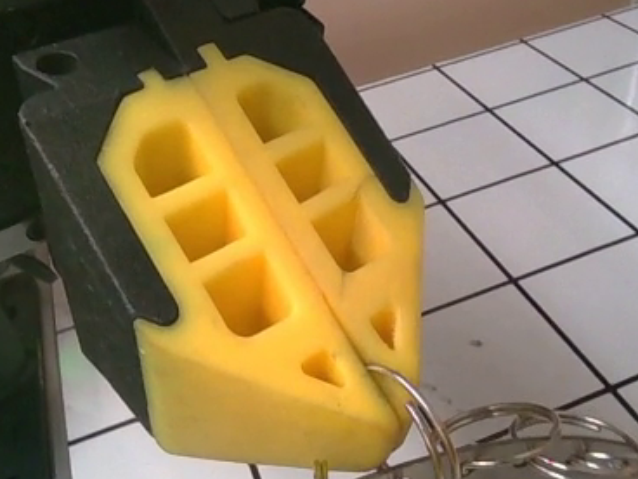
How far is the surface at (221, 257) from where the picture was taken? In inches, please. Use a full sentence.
Along the camera's viewing axis, the surface at (221, 257) is 3.8 in out.
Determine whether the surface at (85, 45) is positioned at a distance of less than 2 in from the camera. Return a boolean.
False
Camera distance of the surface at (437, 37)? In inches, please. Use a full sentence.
The picture puts the surface at (437, 37) at a depth of 30.1 in.
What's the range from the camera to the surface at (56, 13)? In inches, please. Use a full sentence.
From the lens, the surface at (56, 13) is about 4.3 in away.
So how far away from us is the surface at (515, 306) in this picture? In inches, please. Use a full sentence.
The camera is separated from the surface at (515, 306) by 17.2 in.
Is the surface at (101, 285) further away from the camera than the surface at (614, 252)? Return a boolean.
False
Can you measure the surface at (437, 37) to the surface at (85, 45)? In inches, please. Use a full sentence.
distance from the surface at (437, 37) to the surface at (85, 45) is roughly 27.7 in
